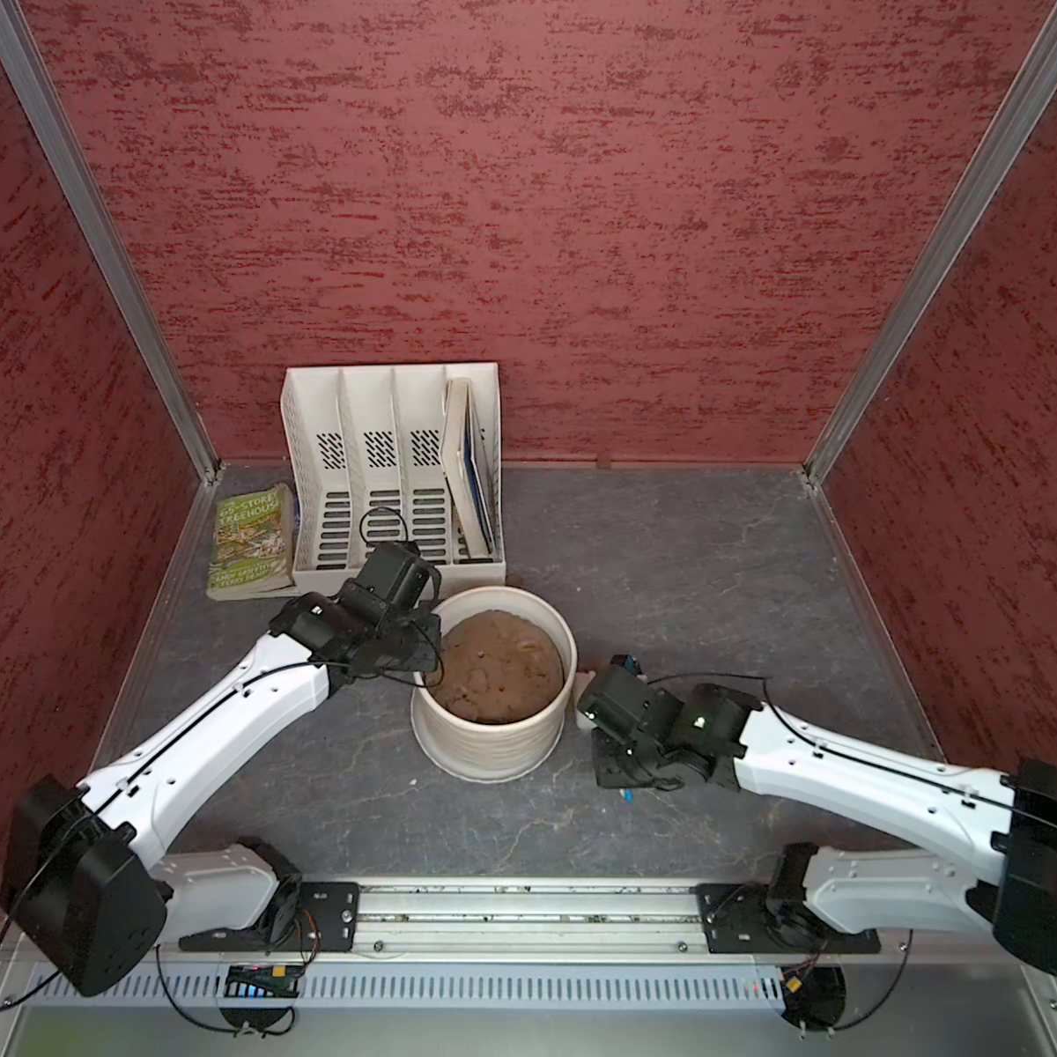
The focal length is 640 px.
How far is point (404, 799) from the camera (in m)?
0.85
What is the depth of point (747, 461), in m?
1.27
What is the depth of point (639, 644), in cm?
99.6
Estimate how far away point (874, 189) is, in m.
0.87
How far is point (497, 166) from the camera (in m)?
0.84
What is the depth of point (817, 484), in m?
1.28
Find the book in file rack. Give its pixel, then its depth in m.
(465, 446), 0.916 m
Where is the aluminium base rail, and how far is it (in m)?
(394, 922), 0.767 m
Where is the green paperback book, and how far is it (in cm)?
(252, 543), 106.5 cm
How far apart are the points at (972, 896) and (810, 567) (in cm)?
67.5
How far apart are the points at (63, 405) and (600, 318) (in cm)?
78.5
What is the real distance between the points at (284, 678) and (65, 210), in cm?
76.2
